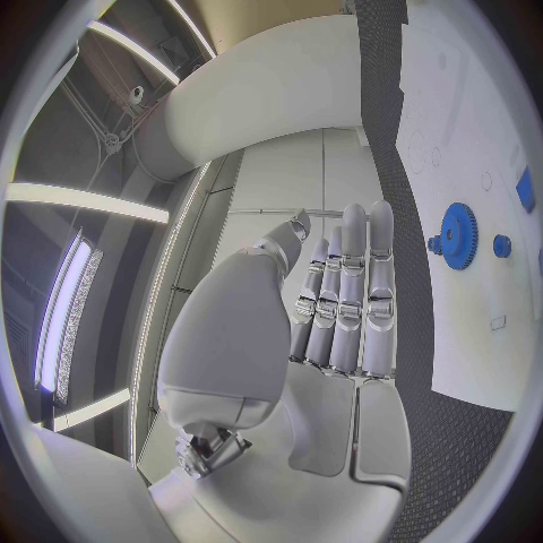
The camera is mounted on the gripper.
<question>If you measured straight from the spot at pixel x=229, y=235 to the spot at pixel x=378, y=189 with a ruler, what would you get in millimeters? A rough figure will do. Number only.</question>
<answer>1237</answer>
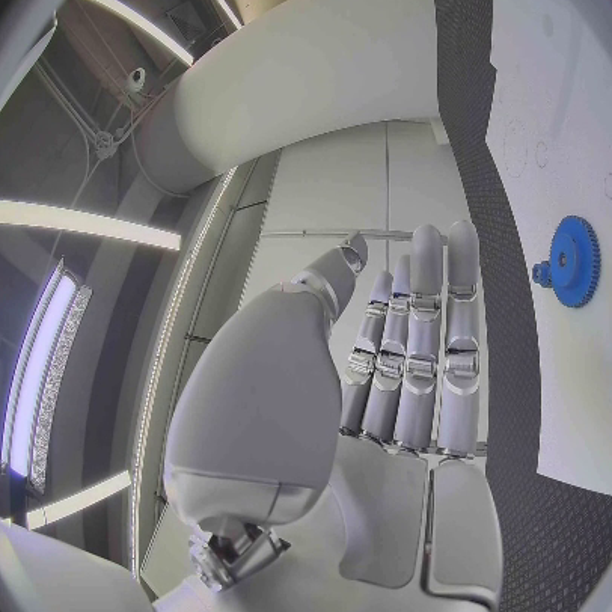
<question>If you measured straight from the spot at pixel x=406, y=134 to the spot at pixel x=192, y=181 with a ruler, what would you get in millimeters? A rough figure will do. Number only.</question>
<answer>1640</answer>
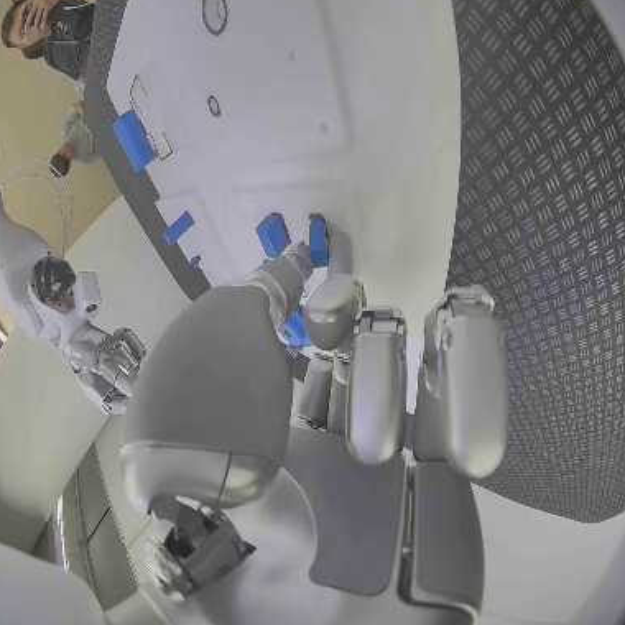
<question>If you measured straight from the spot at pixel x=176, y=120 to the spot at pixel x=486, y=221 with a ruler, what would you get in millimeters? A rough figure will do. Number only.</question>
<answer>225</answer>
